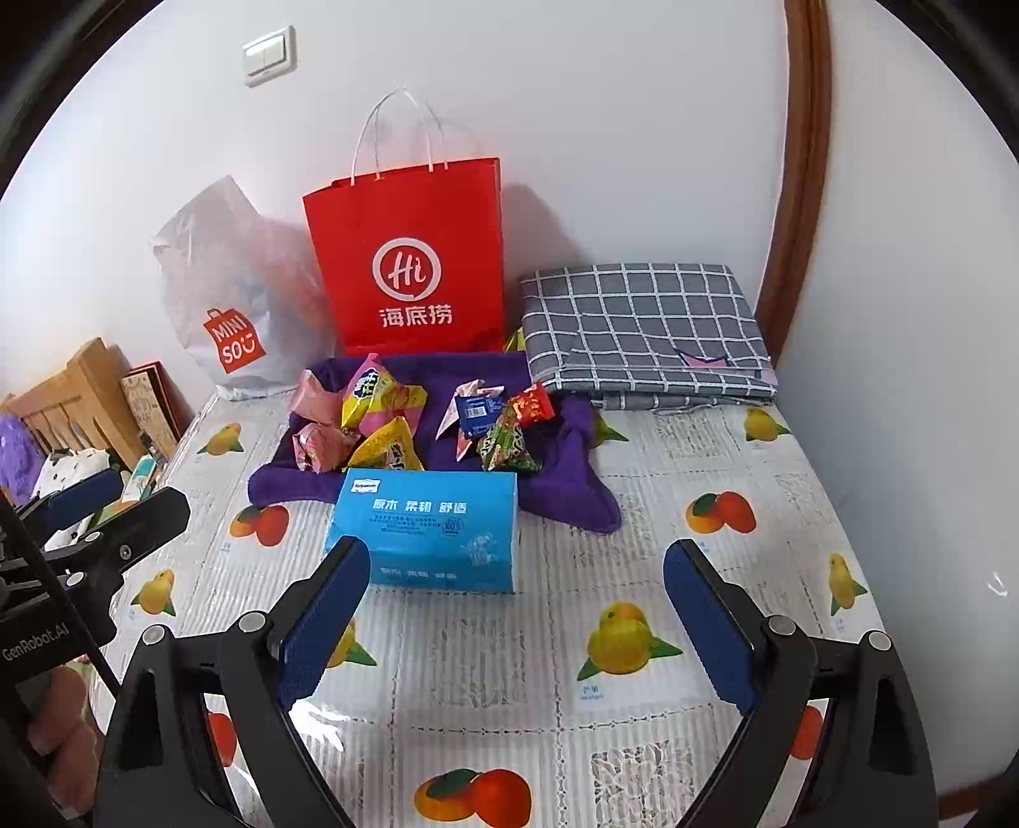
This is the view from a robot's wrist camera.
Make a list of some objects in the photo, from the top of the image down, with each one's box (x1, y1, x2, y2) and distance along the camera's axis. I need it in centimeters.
- red paper bag: [304, 108, 504, 356]; 41.6 cm
- white plastic bag: [152, 176, 335, 400]; 38.0 cm
- folded gray checkered cloth: [522, 263, 777, 410]; 48.6 cm
- purple towel: [248, 352, 622, 533]; 34.8 cm
- snack packet: [340, 353, 427, 437]; 39.9 cm
- snack packet: [289, 369, 343, 426]; 39.3 cm
- snack packet: [436, 379, 504, 439]; 44.0 cm
- snack packet: [509, 382, 554, 428]; 41.9 cm
- snack packet: [455, 396, 506, 439]; 39.9 cm
- snack packet: [478, 405, 541, 472]; 35.6 cm
- snack packet: [348, 416, 424, 471]; 37.2 cm
- snack packet: [293, 422, 360, 473]; 35.7 cm
- blue tissue box: [325, 469, 517, 593]; 29.1 cm

